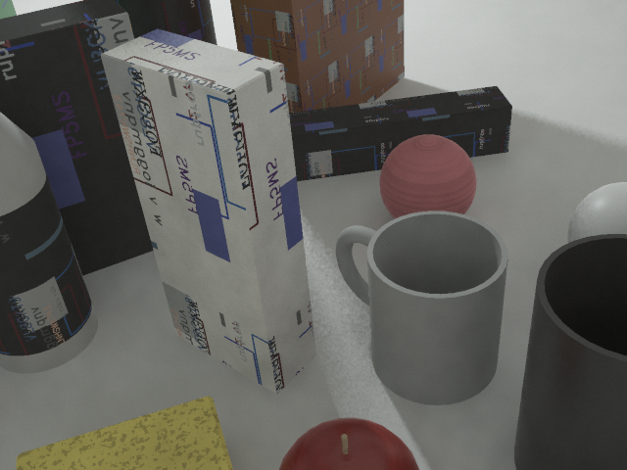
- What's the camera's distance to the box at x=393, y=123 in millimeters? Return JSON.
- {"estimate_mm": 565}
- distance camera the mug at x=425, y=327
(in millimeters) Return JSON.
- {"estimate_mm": 363}
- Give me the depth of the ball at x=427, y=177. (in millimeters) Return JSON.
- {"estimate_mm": 475}
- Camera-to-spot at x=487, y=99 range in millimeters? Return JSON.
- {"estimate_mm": 579}
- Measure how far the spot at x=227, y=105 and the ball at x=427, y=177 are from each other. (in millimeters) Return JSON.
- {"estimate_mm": 204}
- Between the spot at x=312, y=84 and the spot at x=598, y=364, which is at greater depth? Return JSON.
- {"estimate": "spot at x=312, y=84"}
